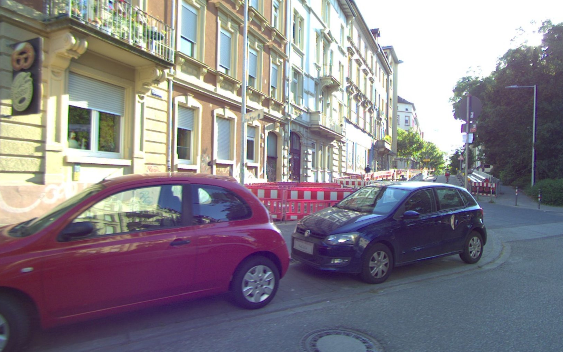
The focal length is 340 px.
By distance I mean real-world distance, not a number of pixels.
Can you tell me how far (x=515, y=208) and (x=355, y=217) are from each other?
14503mm

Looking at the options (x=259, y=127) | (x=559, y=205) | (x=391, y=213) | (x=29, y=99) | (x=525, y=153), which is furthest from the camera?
(x=525, y=153)

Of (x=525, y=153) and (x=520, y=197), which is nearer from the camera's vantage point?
(x=520, y=197)

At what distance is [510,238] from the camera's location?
27.5 ft

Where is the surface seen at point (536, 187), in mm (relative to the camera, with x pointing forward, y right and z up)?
(20410, 15646, -651)

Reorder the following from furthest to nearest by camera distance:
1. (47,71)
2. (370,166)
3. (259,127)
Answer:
(370,166) → (259,127) → (47,71)

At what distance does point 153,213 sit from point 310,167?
19.2 m

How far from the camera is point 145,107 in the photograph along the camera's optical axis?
397 inches

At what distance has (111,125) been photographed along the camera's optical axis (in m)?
9.99

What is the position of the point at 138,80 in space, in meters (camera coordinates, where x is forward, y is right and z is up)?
(9.69, -4.06, 2.61)

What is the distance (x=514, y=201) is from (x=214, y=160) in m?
17.3

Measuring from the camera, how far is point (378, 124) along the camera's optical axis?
46.0 m

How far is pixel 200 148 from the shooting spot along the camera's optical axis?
12674 mm

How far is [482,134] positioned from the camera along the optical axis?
86.5ft

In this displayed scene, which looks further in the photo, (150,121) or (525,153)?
(525,153)

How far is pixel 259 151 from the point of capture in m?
16.6

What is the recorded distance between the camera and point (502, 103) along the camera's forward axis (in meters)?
25.1

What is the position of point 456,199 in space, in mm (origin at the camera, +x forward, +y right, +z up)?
(6328, 3298, -428)

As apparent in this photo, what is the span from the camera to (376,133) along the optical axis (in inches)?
1754

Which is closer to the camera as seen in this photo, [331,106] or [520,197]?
[520,197]

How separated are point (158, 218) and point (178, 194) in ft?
1.76

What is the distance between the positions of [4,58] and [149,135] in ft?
12.7

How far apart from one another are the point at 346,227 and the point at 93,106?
7.49m
